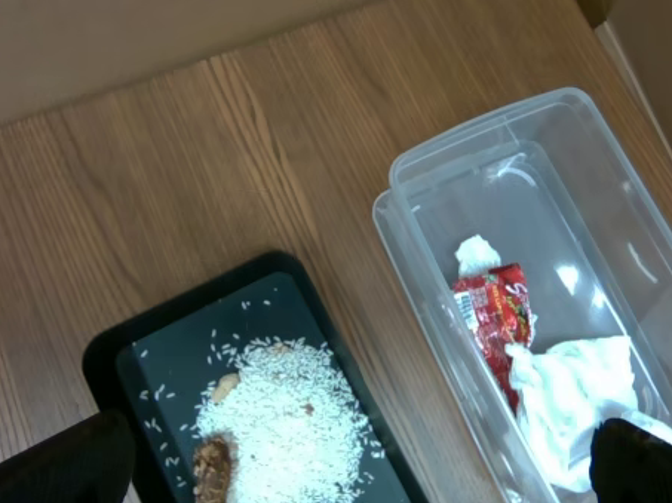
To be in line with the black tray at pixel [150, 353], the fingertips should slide 18.1 centimeters left.
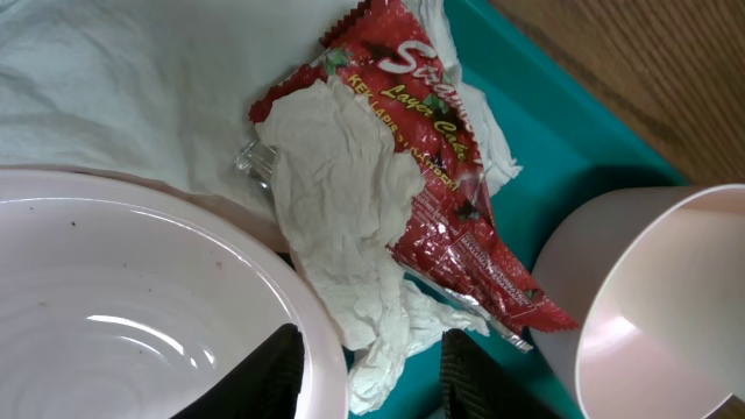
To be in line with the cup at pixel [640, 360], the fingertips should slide 14.4 centimeters right.
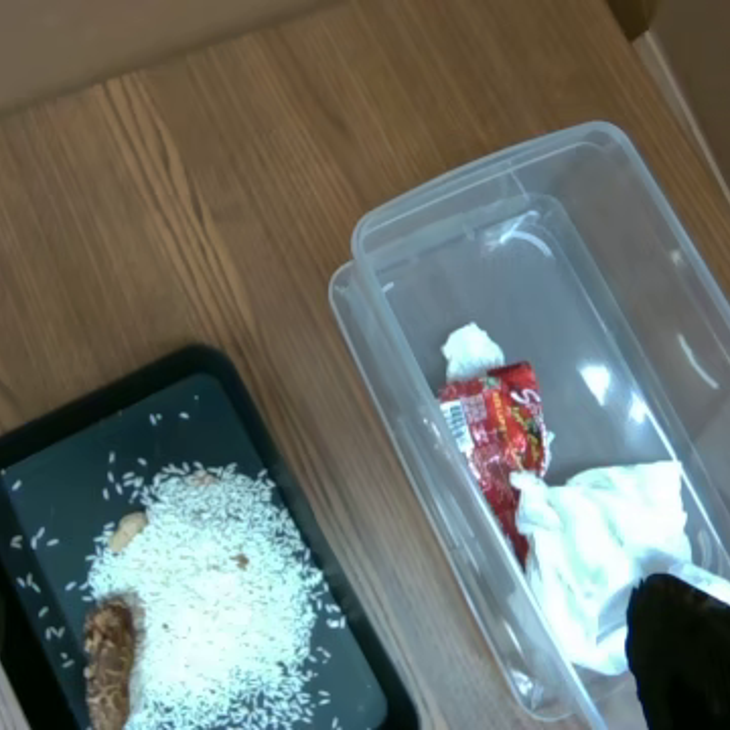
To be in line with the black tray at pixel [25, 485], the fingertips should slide 18.1 centimeters left.
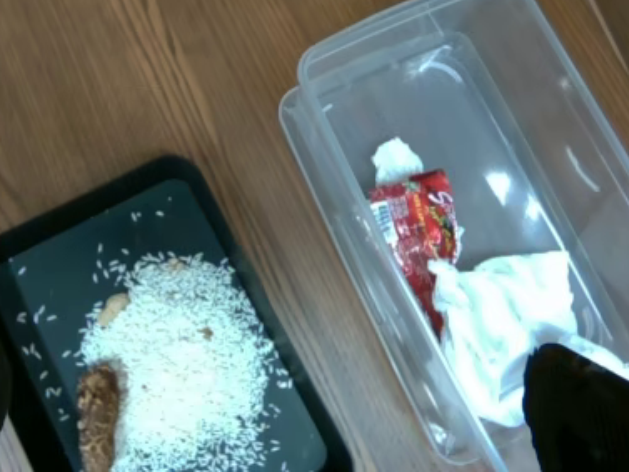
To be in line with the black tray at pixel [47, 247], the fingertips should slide 16.9 centimeters left.
